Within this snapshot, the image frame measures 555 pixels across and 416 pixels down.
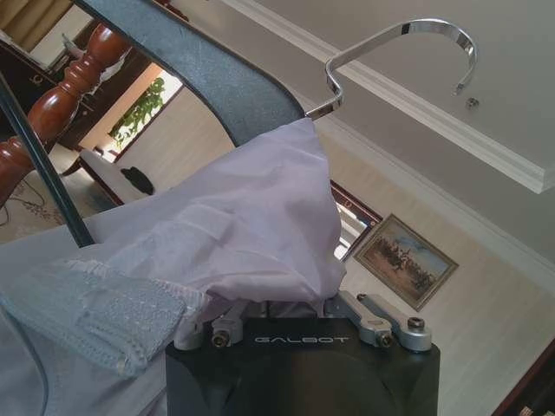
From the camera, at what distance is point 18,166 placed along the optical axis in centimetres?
81.7

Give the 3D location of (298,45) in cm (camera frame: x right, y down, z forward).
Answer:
(23.2, -153.0, 312.1)

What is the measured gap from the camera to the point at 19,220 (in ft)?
7.507

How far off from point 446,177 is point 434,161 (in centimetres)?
22.0

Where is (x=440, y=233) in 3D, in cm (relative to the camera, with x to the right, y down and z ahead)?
(170.0, 23.2, 343.3)

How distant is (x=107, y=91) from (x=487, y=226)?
16.364ft

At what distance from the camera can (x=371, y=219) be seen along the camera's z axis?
3571mm

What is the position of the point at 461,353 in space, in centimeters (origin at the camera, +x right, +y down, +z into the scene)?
(175.9, 133.3, 314.3)

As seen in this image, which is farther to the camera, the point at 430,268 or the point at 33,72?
the point at 430,268

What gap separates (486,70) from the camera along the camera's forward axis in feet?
6.679

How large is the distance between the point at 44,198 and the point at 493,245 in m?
4.117

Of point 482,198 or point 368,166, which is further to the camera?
point 368,166

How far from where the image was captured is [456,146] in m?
2.649

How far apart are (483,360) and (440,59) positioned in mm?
2670

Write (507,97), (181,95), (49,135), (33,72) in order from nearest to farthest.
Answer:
(49,135)
(507,97)
(33,72)
(181,95)

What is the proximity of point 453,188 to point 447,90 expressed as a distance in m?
1.205

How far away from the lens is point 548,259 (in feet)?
10.215

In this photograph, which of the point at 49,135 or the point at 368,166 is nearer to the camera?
the point at 49,135

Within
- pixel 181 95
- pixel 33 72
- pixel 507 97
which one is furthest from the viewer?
pixel 181 95

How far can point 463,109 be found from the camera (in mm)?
2457

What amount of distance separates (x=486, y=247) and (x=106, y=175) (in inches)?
155.92

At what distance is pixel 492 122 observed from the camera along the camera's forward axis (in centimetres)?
235.2

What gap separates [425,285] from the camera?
334.1 cm
